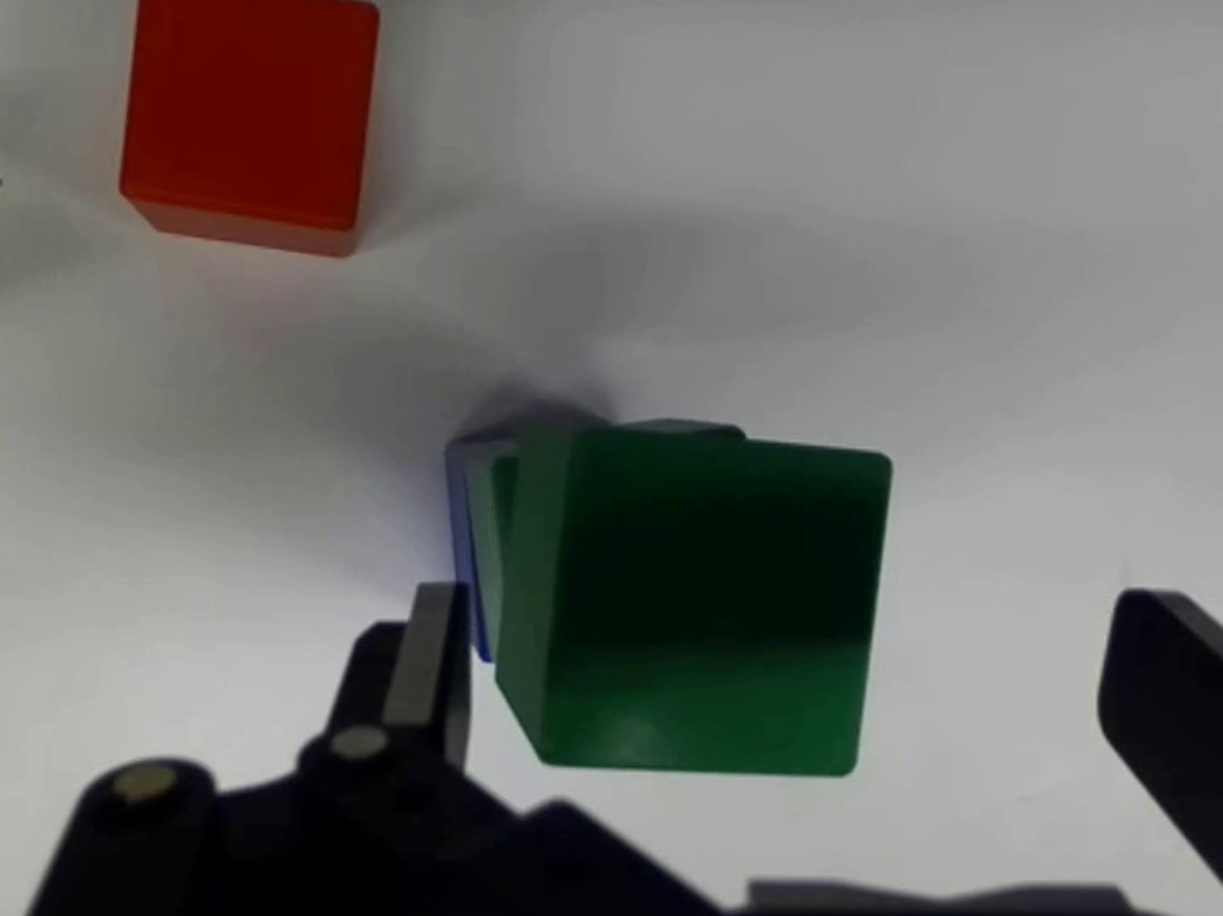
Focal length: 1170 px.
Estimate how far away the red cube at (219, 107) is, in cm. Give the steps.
Actual size: about 5.1 cm
Opposite edges: (127, 95), (372, 127)
Size in pixels = sqrt((372 - 127)^2 + (127 - 95)^2) = 247 px
Distance from the camera = focal length * actual size / size in pixels = 1170 * 5.1 / 247 = 24.2 cm
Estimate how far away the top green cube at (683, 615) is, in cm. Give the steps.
Actual size: about 4.9 cm
Opposite edges: (667, 767), (704, 437)
Size in pixels = sqrt((704 - 667)^2 + (767 - 437)^2) = 332 px
Distance from the camera = focal length * actual size / size in pixels = 1170 * 4.9 / 332 = 17.3 cm
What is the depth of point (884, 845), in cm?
34.5
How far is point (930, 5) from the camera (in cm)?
32.8
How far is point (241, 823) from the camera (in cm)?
11.4
